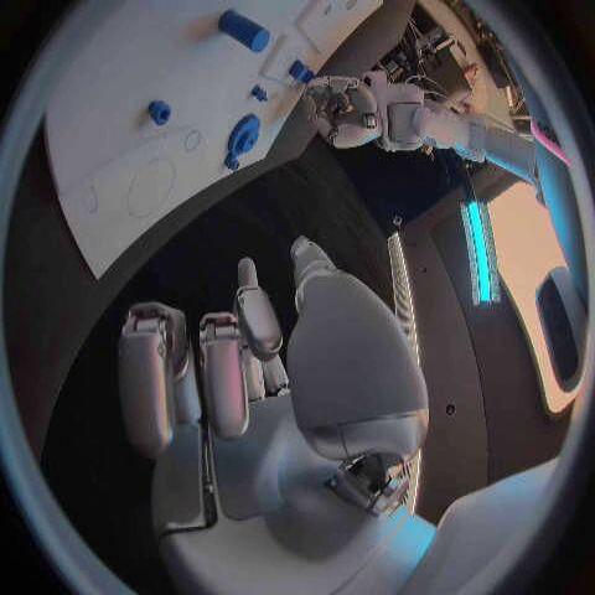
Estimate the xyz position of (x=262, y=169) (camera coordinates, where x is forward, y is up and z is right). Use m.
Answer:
(0.448, 0.313, -0.094)

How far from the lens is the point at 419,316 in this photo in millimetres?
1920

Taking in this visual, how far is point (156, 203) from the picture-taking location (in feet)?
0.510

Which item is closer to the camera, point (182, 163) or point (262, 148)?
point (182, 163)

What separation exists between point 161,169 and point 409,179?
143.84 inches

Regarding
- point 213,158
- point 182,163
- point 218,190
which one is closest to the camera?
point 182,163

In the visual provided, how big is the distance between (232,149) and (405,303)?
2.728 meters

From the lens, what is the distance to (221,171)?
0.809 ft

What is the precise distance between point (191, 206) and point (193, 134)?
5.99 inches

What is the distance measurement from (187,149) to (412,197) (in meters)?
3.750

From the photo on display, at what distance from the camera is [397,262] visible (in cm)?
278.2

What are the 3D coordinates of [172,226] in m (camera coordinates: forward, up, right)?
(0.242, 0.102, -0.214)

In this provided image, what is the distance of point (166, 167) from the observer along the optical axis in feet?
0.439

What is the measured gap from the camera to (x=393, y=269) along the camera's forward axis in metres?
2.797

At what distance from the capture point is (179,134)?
117mm

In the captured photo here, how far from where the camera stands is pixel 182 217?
0.258m

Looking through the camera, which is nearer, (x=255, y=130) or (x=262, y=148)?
(x=255, y=130)

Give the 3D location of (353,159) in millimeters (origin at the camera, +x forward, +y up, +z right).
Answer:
(2520, 2007, 1109)

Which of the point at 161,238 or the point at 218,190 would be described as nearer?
the point at 161,238

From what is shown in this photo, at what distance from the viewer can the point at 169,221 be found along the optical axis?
0.227 meters

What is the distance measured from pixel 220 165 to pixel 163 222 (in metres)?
0.121

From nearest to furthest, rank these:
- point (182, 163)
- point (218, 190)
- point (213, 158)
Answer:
point (182, 163)
point (213, 158)
point (218, 190)

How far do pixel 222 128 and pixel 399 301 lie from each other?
2.822 m
